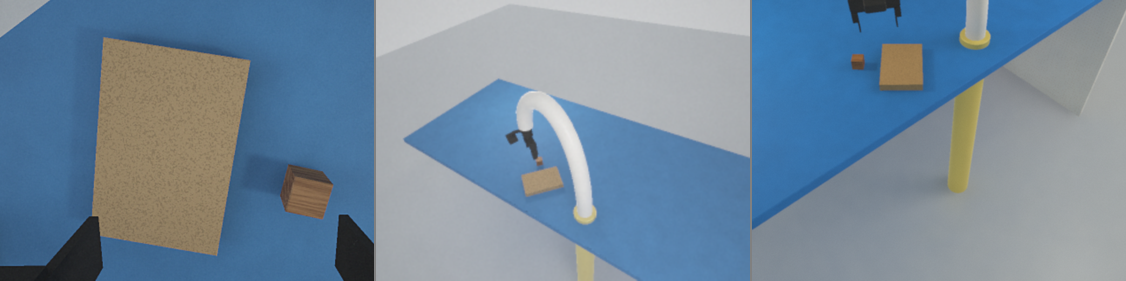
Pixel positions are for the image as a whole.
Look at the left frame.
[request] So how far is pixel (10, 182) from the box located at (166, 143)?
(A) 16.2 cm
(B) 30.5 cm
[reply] A
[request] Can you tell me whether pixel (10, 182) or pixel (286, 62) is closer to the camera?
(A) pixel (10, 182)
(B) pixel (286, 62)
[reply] B
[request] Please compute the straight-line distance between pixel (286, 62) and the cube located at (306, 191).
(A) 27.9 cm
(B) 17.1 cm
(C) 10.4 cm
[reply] C
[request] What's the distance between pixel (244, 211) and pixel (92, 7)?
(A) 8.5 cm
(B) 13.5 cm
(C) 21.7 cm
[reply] C
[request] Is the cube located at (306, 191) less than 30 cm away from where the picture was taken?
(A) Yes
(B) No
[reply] A
